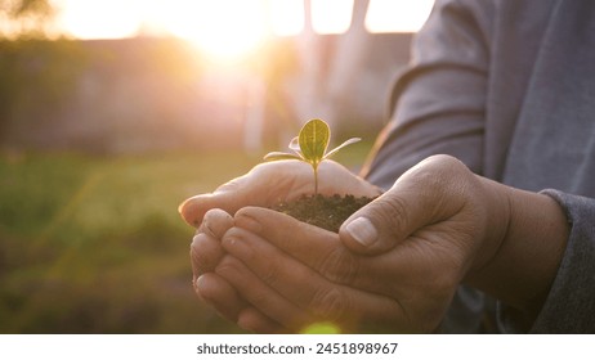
The breadth of the sprout at (311, 147) is about 2.3 inches.
The real-world width of the green leaf at (314, 140) is close to 0.7 inches.
The estimated depth of the green leaf at (314, 140) from the camera is 21.9 inches.
The distance from the green leaf at (314, 140) to the clump of soil at (323, 210) is 1.7 inches.
